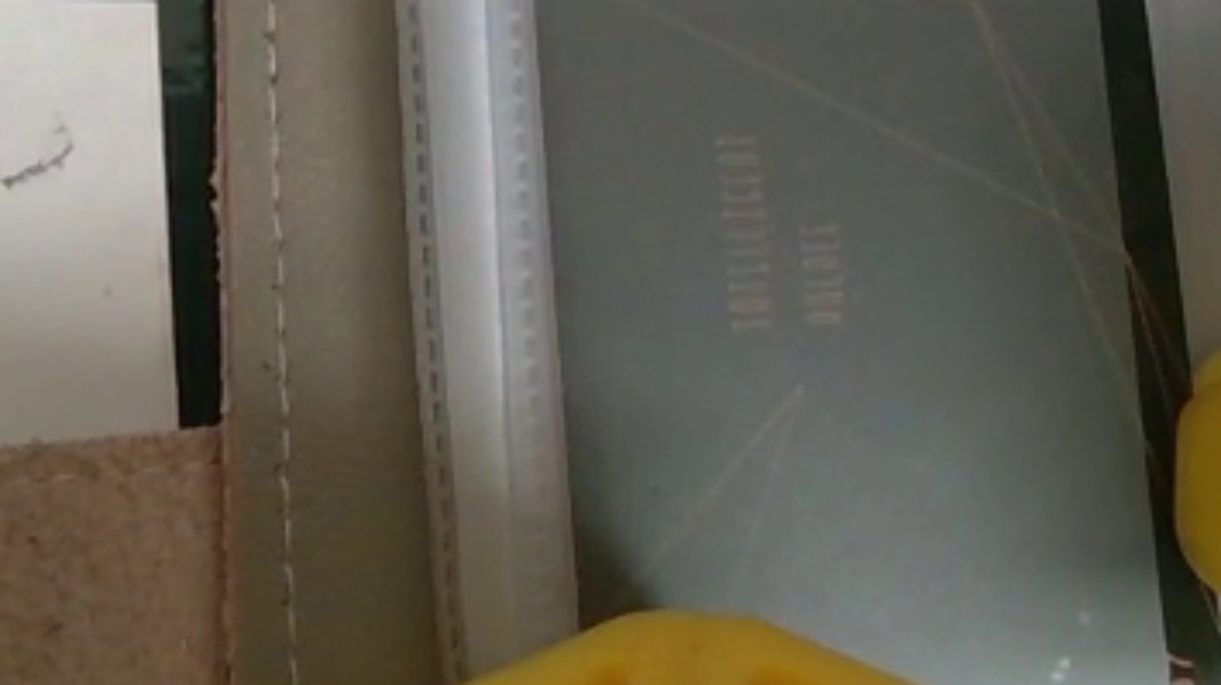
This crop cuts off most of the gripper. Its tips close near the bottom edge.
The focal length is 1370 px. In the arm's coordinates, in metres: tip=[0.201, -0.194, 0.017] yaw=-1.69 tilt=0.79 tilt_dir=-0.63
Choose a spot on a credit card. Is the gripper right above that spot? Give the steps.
Credit card: at (851, 283)
Spot straight below the gripper: (633, 666)
Gap right in the picture ≈ 0.013 m
Gap up in the picture ≈ 0.029 m
Picture right, in the arm's axes = (cos(yaw), sin(yaw)) = (cos(-1.69), sin(-1.69)) = (-0.119, -0.993)
Picture up, in the arm's axes = (-sin(yaw), cos(yaw)) = (0.993, -0.119)
Move = gap right × picture right + gap up × picture up = 0.013 × (-0.119, -0.993) + 0.029 × (0.993, -0.119) = (0.027, -0.016) m
Target = tip + move = (0.201, -0.194) + (0.027, -0.016) = (0.228, -0.210) m
Length of the move = √(0.027² + (-0.016)²) = 0.031 m
Lined up (within 0.02 m)? 0.031 ≥ 0.02, so no
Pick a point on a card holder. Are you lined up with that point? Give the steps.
Card holder: at (318, 215)
Spot straight below the gripper: (633, 666)
Gap right in the picture ≈ -0.026 m
Gap up in the picture ≈ 0.032 m
Picture right, in the arm's axes = (cos(yaw), sin(yaw)) = (cos(-1.69), sin(-1.69)) = (-0.119, -0.993)
Picture up, in the arm's axes = (-sin(yaw), cos(yaw)) = (0.993, -0.119)
Move = gap right × picture right + gap up × picture up = -0.026 × (-0.119, -0.993) + 0.032 × (0.993, -0.119) = (0.035, 0.022) m
Target = tip + move = (0.201, -0.194) + (0.035, 0.022) = (0.236, -0.172) m
Length of the move = √(0.035² + 0.022²) = 0.041 m
Lined up (within 0.02 m)? 0.041 ≥ 0.02, so no
